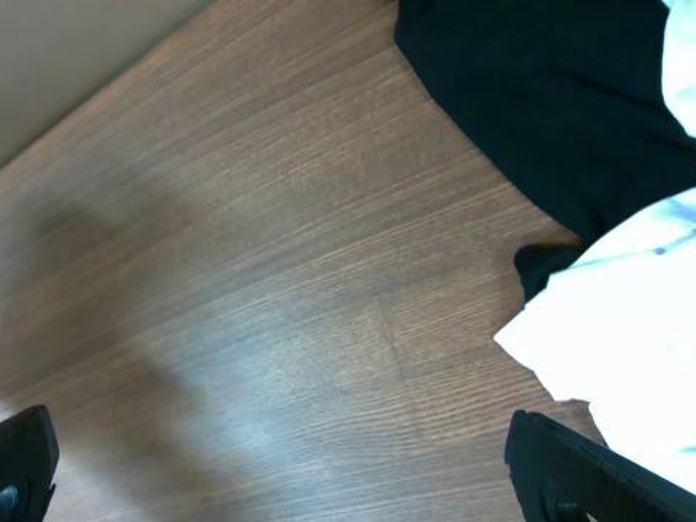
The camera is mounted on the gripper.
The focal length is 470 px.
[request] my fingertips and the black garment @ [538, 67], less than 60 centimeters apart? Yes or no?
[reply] yes
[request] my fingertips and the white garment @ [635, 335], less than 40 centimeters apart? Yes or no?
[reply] yes
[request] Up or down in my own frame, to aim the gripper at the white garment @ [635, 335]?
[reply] down
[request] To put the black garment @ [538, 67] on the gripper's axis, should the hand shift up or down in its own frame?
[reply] up
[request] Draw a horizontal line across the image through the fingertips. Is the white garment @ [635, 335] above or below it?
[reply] above
